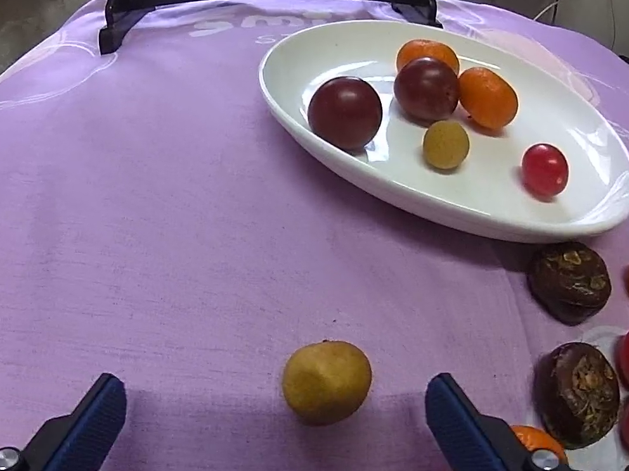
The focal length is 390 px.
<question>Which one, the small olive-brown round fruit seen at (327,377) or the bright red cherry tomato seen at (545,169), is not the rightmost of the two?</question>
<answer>the small olive-brown round fruit</answer>
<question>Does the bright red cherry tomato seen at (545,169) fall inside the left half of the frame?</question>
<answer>no</answer>
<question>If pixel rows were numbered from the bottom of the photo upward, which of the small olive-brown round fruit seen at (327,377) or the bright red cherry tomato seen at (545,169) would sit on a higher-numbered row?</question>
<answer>the bright red cherry tomato</answer>
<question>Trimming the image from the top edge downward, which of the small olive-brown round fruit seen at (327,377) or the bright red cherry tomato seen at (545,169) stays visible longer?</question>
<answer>the small olive-brown round fruit</answer>
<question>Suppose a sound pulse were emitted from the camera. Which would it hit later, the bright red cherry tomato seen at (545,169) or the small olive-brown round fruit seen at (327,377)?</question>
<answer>the bright red cherry tomato</answer>
